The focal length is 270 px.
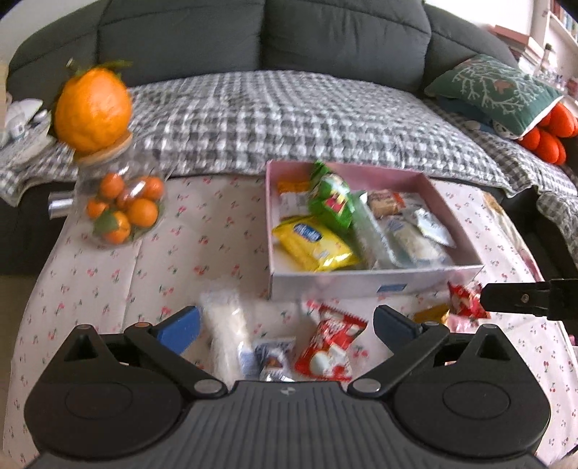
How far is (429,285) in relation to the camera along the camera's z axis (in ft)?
0.871

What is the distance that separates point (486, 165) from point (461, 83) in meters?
0.371

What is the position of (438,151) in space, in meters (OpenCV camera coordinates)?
(0.291, -0.180, 0.435)

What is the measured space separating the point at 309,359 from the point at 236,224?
0.195 m

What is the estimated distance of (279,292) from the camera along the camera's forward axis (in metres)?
0.252

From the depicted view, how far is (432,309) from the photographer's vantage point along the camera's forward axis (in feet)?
0.796

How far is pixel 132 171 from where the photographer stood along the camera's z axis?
0.940 feet

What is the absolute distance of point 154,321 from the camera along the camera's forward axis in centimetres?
24.2

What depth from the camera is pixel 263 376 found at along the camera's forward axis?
0.647 ft

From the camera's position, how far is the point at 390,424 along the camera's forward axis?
0.045 metres

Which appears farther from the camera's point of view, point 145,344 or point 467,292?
point 467,292

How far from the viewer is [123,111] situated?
0.225m

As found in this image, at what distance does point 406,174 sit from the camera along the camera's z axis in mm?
384

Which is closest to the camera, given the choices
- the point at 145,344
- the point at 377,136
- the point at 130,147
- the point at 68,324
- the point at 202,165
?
the point at 145,344

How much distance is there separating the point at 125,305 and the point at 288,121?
35.7 cm

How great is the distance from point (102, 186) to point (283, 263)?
237 millimetres

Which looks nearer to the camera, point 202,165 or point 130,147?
point 130,147

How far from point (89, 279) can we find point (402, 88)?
987mm

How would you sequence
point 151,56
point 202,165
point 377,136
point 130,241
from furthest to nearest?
point 151,56, point 377,136, point 202,165, point 130,241

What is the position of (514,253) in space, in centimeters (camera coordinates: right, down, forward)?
(39.6, 1.5, 34.0)

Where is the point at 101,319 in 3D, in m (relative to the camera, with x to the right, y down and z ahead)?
(-0.202, 0.082, 0.234)

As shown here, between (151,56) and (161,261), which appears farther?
(151,56)

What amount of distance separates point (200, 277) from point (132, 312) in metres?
0.087
